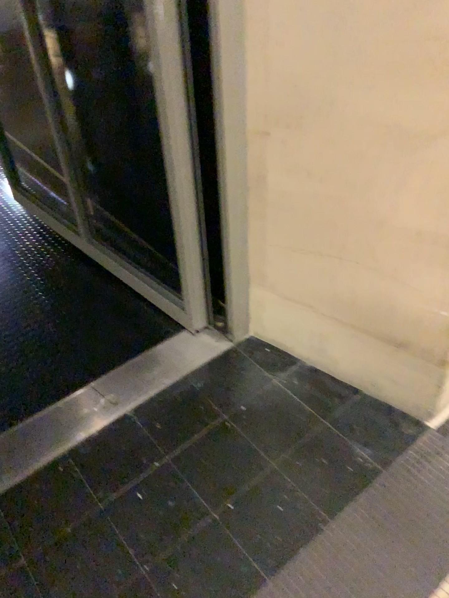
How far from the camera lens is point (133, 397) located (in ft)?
4.90

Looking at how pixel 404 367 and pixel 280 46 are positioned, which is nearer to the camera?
pixel 280 46

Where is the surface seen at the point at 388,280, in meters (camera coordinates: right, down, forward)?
(0.40, -0.03, 1.20)

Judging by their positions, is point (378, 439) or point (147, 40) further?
point (378, 439)

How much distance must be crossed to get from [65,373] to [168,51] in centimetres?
100

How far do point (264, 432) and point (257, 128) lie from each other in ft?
2.62

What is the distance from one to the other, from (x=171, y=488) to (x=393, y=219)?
33.4 inches

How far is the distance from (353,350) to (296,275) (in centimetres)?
27

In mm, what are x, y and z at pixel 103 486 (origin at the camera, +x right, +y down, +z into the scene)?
(-309, 496, 1273)

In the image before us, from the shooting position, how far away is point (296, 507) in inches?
47.2

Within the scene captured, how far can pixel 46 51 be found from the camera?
1573 millimetres

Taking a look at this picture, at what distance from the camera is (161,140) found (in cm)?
129

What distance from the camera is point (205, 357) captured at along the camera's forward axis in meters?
1.61

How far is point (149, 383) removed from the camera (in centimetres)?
153

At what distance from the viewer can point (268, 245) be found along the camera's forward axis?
1385 millimetres

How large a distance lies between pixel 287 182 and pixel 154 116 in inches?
15.6

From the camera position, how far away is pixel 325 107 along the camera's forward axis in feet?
3.46

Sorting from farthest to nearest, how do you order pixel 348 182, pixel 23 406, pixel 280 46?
pixel 23 406 > pixel 348 182 > pixel 280 46

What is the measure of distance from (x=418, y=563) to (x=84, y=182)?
5.01ft

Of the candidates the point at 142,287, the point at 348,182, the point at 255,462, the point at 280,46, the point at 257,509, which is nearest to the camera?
the point at 280,46

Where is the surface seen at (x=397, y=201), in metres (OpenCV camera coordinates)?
(0.37, -0.20, 1.06)

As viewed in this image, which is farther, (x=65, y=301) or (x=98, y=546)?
(x=65, y=301)

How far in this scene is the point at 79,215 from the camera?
1.97 m
